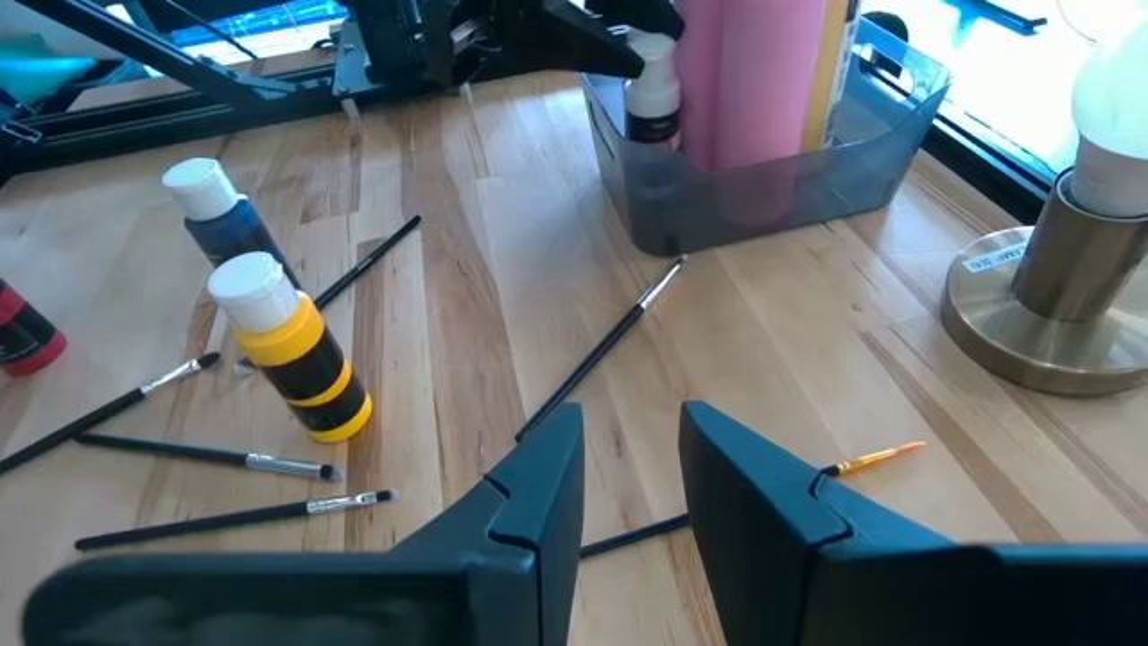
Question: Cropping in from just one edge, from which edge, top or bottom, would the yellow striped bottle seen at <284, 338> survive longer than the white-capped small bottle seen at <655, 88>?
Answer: top

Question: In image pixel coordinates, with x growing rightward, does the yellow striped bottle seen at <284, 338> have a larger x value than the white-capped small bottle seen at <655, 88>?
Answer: no

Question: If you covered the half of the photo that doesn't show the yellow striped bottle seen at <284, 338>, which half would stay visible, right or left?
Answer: left

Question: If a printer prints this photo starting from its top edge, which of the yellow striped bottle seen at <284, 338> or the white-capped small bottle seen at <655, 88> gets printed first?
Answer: the white-capped small bottle

